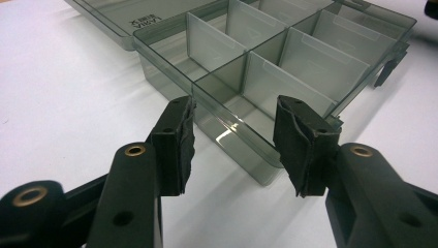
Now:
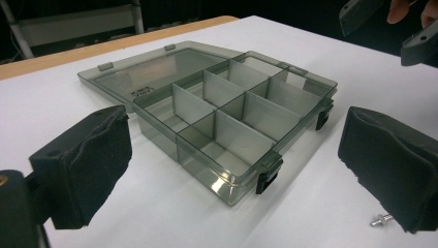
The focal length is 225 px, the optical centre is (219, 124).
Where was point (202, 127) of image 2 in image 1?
[227, 75]
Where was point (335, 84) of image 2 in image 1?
[413, 21]
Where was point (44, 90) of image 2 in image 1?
[25, 20]
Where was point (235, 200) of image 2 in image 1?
[269, 179]
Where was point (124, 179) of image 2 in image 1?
[124, 140]
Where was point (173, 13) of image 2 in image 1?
out of view
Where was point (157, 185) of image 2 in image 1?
hidden
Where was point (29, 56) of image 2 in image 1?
out of view
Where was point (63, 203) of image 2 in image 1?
on the gripper
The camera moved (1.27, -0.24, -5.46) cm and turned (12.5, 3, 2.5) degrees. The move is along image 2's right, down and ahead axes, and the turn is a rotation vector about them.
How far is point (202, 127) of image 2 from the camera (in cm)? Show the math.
In image 1: (227, 75)
Lens distortion: small
Without the rotation = (227, 75) rotated by (-12.5, -3, -2.5) degrees = (214, 125)
Shift in x = 214 − 202 = 12 px
Pixels from centre = 214 − 219 = -5 px
Depth = (focal length × move right − pixels from centre × move ahead) / shift = (225 × 1.27 − (-5) × (-5.46)) / 12 = (285.75 − 27.3) / 12 = 258.45 / 12 = 21.5 cm
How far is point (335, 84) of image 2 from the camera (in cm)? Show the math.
In image 1: (413, 21)
Lens distortion: small
Without the rotation = (413, 21) rotated by (-12.5, -3, -2.5) degrees = (378, 72)
Shift in x = 378 − 335 = 43 px
Pixels from centre = 378 − 219 = 159 px
Depth = (focal length × move right − pixels from centre × move ahead) / shift = (225 × 1.27 − 159 × (-5.46)) / 43 = (285.75 − (-868.14)) / 43 = 1153.89 / 43 = 26.8 cm
